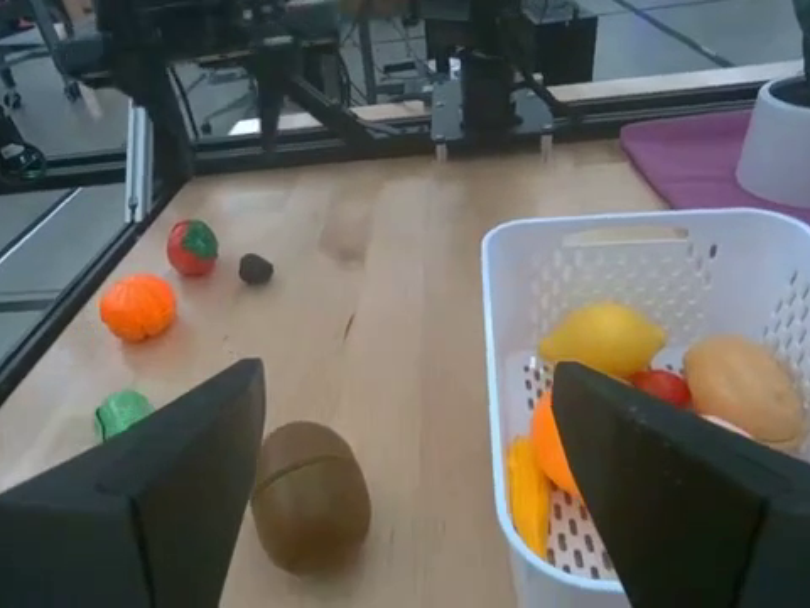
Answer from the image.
Q1. What lateral direction in this image must the toy tomato at [193, 244] travel to become aligned with the gripper?
1) left 2) right
A1. 2

Q2. Would moving right or moving left take the gripper away from the container at [729, 271]?
1) left 2) right
A2. 1

Q3. Relative to the container at [729, 271], is the toy tomato at [193, 244] closer to or farther from the camera?
1) closer 2) farther
A3. 2

